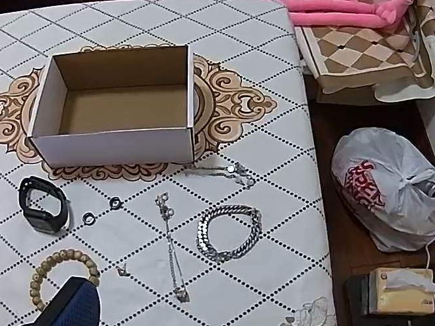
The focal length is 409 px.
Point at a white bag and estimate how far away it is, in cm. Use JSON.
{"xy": [387, 188], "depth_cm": 77.4}
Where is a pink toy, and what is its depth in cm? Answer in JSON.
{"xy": [400, 4], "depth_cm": 81.3}
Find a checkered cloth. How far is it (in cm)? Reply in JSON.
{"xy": [357, 46], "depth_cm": 90.1}
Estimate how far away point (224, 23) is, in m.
0.580
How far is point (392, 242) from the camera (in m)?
0.858
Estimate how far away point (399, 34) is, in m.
0.949
